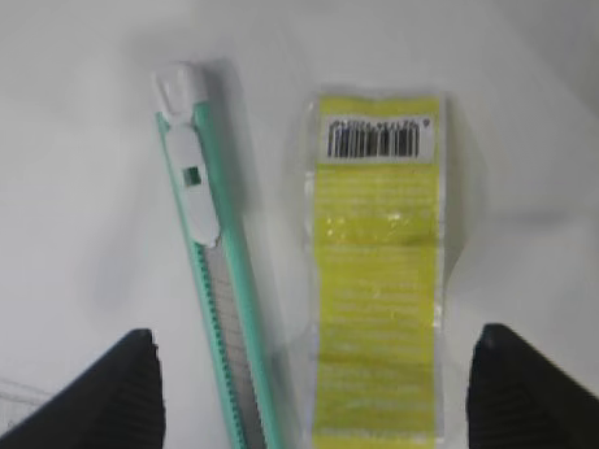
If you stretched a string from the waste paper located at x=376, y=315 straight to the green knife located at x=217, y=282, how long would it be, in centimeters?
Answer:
4.7 cm
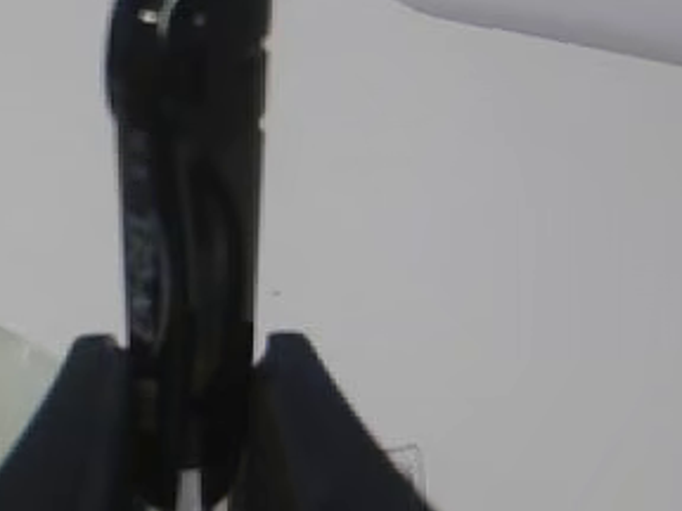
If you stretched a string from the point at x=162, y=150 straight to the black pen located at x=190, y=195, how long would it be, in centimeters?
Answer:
0.5 cm
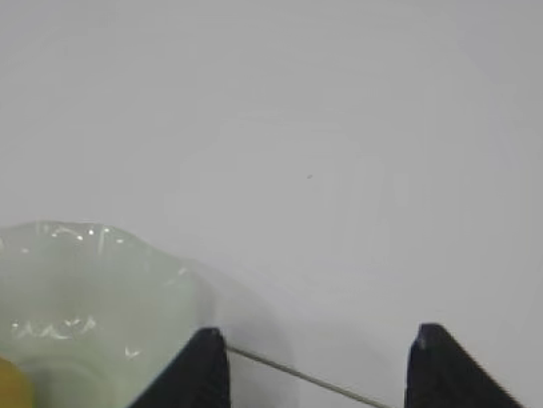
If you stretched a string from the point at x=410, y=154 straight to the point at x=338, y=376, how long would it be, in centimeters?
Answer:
21.5 cm
